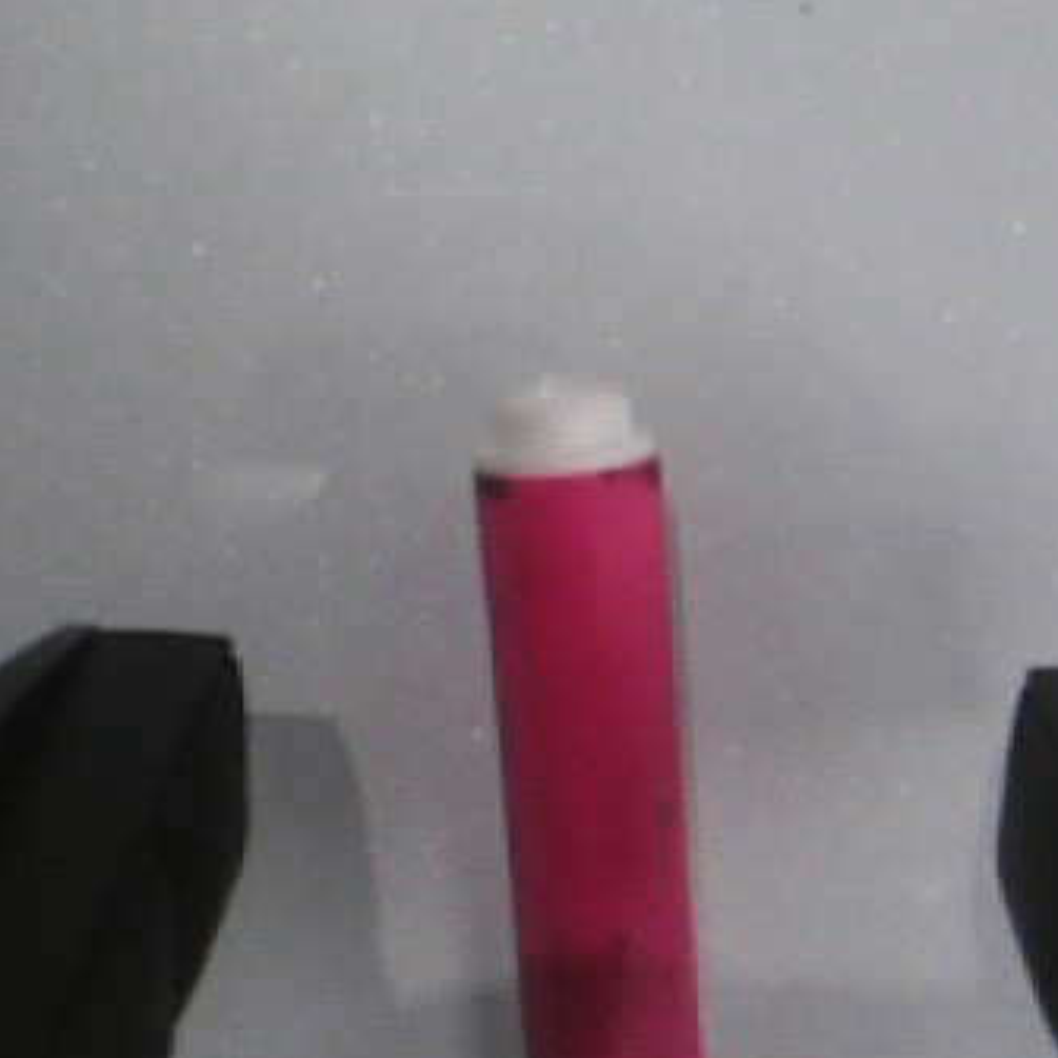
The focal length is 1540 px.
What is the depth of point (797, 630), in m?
0.14
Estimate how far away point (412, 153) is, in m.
0.14
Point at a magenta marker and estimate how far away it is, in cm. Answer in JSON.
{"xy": [573, 519], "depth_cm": 12.3}
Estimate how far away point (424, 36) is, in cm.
13.5
